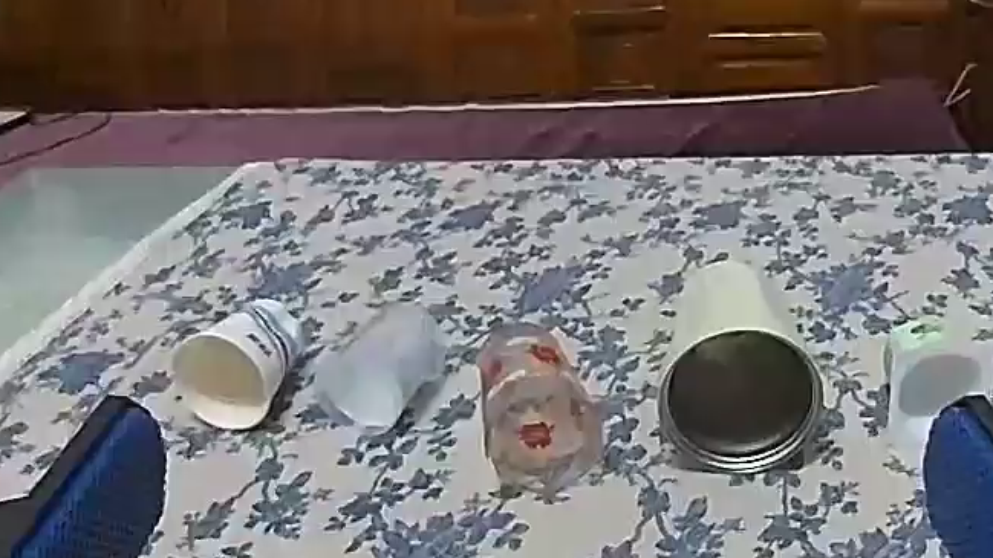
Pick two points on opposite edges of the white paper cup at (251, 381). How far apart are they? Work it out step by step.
True span: about 6.9 cm
Edges: (218, 321), (270, 415)
Apparent span = sqrt((270 - 218)^2 + (415 - 321)^2) = 107 px
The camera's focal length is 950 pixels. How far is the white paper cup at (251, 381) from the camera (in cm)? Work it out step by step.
Depth = focal length * true span / apparent span = 950 * 6.9 / 107 = 61.3 cm
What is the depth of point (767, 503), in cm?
47.4
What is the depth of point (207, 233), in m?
0.904
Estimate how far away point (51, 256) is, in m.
0.892
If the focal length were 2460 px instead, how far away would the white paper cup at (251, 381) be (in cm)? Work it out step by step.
Depth = focal length * true span / apparent span = 2460 * 6.9 / 107 = 158.6 cm
